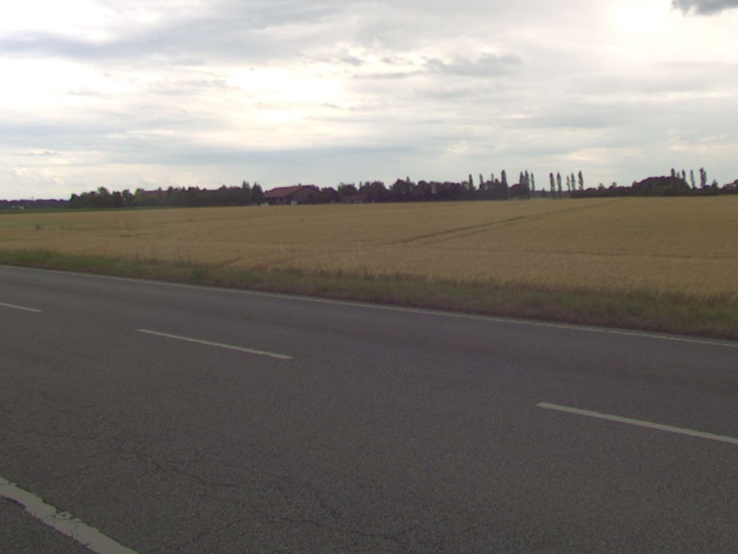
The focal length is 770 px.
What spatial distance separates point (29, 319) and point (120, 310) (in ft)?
4.44

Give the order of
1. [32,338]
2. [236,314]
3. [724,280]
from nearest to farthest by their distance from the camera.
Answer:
[32,338], [236,314], [724,280]

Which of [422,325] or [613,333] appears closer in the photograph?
[613,333]

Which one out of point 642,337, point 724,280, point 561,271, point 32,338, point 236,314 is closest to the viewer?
point 642,337

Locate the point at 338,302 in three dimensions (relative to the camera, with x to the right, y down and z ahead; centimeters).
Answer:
(-51, 41, 1336)

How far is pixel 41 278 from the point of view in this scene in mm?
19245

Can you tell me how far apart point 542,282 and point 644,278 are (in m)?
1.97

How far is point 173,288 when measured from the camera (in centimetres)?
1633

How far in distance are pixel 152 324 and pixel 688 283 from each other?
368 inches

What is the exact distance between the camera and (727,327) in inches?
365

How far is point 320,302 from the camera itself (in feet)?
43.5

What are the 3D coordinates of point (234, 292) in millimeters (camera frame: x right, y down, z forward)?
(-2607, 272, 15142)

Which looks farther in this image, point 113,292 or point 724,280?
point 113,292

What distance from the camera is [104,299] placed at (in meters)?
14.0

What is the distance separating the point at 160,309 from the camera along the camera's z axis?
12436mm

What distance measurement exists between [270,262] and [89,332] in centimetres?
1310

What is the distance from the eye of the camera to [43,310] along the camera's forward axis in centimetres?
1255

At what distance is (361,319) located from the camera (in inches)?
435

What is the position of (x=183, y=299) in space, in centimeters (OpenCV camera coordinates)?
(-333, 37, 1407)

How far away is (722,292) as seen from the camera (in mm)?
12842

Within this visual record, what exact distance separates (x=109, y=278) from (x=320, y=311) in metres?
9.05

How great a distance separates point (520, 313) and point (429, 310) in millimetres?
1511

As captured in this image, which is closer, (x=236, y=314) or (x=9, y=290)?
(x=236, y=314)
